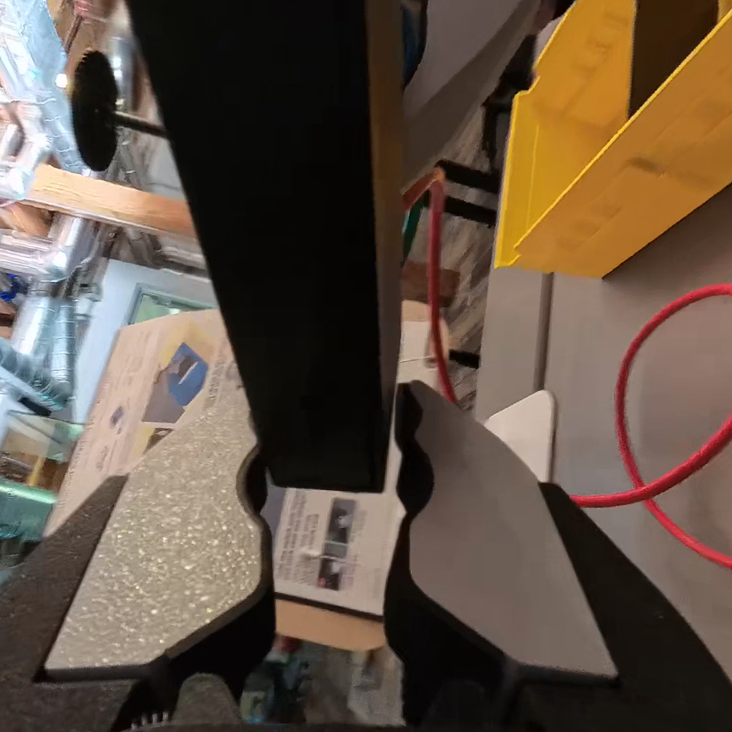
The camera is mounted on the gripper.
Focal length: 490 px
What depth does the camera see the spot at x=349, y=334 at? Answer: It's roughly 7.8 centimetres from the lens.
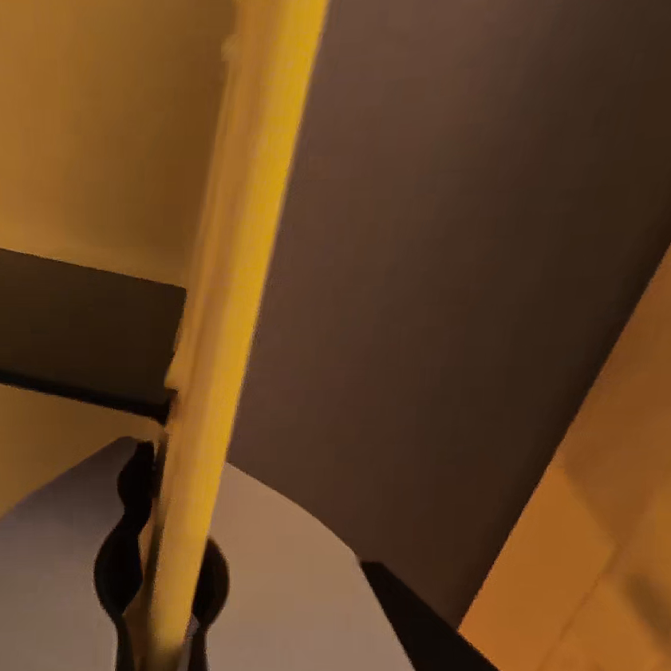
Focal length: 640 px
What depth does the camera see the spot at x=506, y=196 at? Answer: It's roughly 16.8 centimetres from the lens.
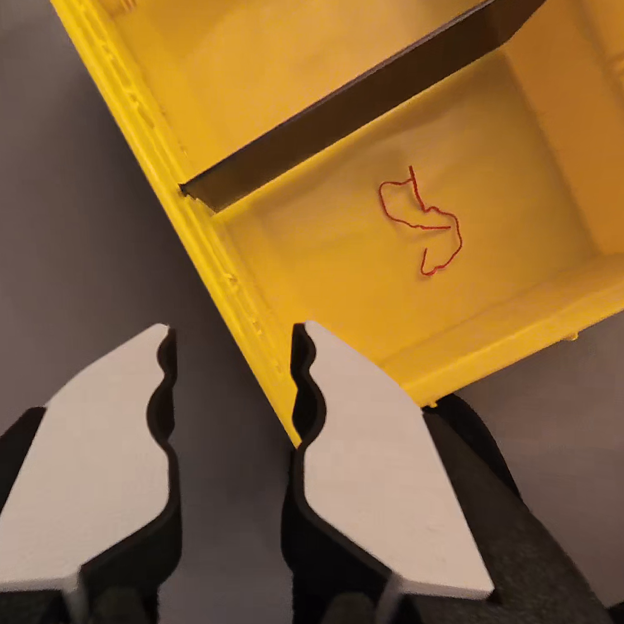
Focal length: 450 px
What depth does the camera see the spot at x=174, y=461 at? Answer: It's roughly 7.6 centimetres from the lens.
